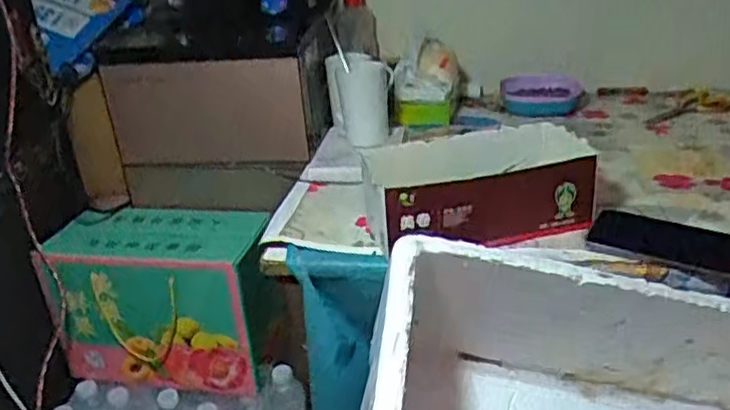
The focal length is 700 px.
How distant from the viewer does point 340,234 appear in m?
0.855

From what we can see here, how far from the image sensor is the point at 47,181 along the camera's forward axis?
3.353 feet

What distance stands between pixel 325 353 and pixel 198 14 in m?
0.581

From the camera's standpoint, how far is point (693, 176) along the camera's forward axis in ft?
3.053

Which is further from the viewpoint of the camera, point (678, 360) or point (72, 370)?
point (72, 370)

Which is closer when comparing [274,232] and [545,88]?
[274,232]

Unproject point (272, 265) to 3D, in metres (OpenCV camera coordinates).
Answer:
(-0.108, 0.071, 0.812)

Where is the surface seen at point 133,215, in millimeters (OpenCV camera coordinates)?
(-354, 16, 1064)

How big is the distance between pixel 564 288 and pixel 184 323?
568mm

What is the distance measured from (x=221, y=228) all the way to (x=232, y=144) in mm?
138

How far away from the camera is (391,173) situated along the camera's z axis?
36.07 inches

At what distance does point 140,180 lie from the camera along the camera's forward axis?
3.682 feet

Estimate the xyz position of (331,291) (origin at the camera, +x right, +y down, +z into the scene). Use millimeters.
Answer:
(-39, 101, 816)

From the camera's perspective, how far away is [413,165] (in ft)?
2.927

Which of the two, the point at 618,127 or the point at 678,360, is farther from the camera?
the point at 618,127

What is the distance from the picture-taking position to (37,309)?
99.8cm

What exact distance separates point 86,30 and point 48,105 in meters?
0.185

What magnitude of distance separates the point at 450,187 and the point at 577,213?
175 millimetres

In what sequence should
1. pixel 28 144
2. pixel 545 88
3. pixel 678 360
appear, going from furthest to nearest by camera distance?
pixel 545 88, pixel 28 144, pixel 678 360

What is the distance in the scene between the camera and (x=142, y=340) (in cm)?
103.2

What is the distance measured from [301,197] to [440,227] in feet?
0.752

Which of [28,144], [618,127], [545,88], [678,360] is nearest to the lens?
[678,360]

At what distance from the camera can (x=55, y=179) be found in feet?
3.415
